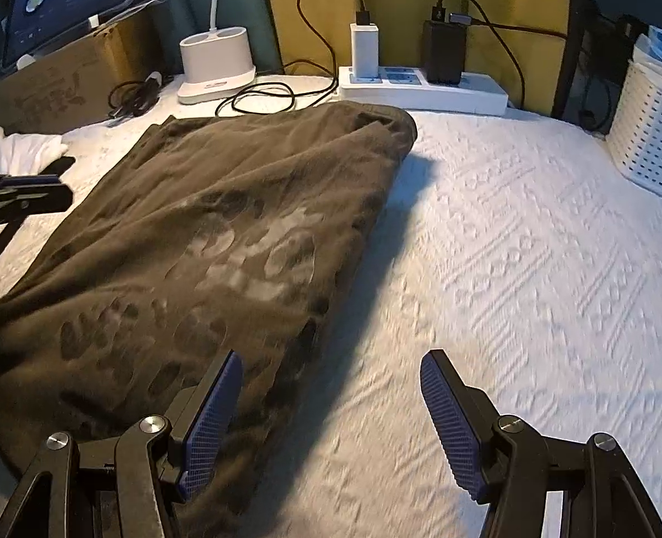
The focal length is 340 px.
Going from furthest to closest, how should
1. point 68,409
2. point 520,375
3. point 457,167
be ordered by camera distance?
point 457,167
point 520,375
point 68,409

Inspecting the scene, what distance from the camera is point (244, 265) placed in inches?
6.63

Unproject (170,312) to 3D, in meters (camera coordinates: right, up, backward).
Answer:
(-0.076, -0.020, -0.150)

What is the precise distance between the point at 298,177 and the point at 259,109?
19.5 cm

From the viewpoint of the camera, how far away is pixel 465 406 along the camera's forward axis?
82 millimetres

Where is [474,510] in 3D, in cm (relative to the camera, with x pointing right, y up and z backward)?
(6.3, -10.7, -11.4)

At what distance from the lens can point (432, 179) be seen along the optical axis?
0.251 m

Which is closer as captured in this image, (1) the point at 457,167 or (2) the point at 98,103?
(1) the point at 457,167

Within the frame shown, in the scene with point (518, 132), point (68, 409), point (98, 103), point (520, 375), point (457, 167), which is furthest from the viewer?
point (98, 103)

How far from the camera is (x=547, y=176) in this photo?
25.2 cm

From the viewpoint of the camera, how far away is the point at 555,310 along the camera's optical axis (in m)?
0.173

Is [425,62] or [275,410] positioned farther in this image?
[425,62]

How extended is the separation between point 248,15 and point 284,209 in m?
0.337

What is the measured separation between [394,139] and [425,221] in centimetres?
6.3

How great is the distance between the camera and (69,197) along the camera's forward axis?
6.99 inches

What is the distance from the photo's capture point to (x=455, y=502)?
0.118 metres

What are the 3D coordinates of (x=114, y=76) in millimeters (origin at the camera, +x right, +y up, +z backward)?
(-279, 248, -325)

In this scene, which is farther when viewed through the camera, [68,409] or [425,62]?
[425,62]

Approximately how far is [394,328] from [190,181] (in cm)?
16.6

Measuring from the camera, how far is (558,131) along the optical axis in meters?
0.306

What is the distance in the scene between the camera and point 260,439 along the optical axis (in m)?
0.125

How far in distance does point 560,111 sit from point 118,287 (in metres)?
0.468

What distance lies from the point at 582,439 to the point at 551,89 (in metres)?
0.366
